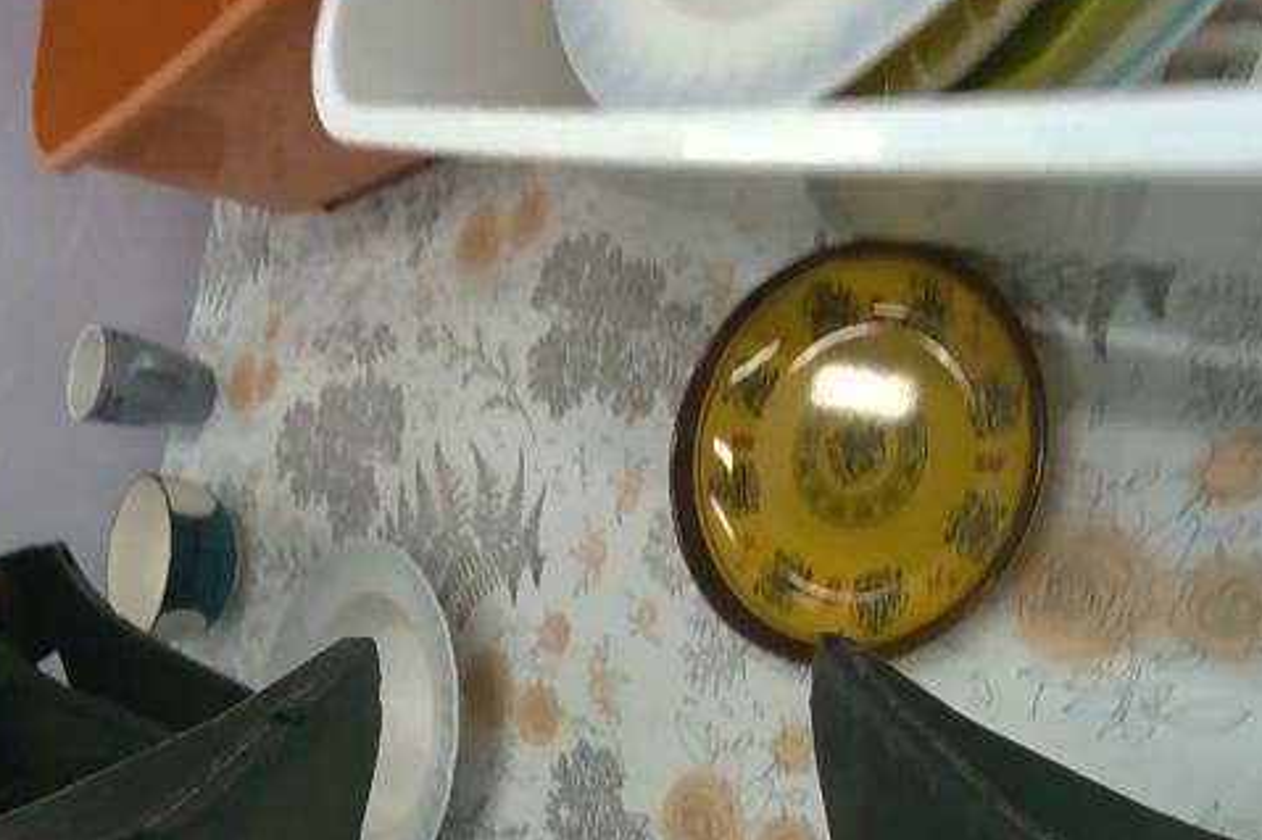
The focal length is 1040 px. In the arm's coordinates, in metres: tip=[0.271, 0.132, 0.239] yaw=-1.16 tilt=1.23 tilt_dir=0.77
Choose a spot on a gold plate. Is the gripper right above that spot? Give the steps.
Gold plate: pixel (857, 438)
Spot straight below the gripper: (1134, 699)
Offset right in the image: about -0.083 m
Offset up in the image: about 0.095 m
Image right, in the arm's axes = (cos(yaw), sin(yaw)) = (cos(-1.16), sin(-1.16)) = (0.399, -0.917)
Image up, in the arm's axes = (-sin(yaw), cos(yaw)) = (0.917, 0.399)
Move = offset right * image right + offset up * image up = -0.083 * (0.399, -0.917) + 0.095 * (0.917, 0.399) = (0.054, 0.114) m
Goal = tip + move = (0.271, 0.132) + (0.054, 0.114) = (0.325, 0.246) m
Distance to move = sqrt(0.054^2 + 0.114^2) = 0.126 m
Lined up (within 0.02 m)? 0.126 >= 0.02, so no
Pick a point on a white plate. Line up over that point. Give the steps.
White plate: pixel (367, 591)
Spot straight below the gripper: (1134, 699)
Offset right in the image: about -0.368 m
Offset up in the image: about 0.067 m
Image right, in the arm's axes = (cos(yaw), sin(yaw)) = (cos(-1.16), sin(-1.16)) = (0.399, -0.917)
Image up, in the arm's axes = (-sin(yaw), cos(yaw)) = (0.917, 0.399)
Move = offset right * image right + offset up * image up = -0.368 * (0.399, -0.917) + 0.067 * (0.917, 0.399) = (-0.085, 0.364) m
Goal = tip + move = (0.271, 0.132) + (-0.085, 0.364) = (0.186, 0.496) m
Distance to move = sqrt((-0.085)^2 + 0.364^2) = 0.374 m
Lined up before moving (within 0.02 m)? 0.374 >= 0.02, so no
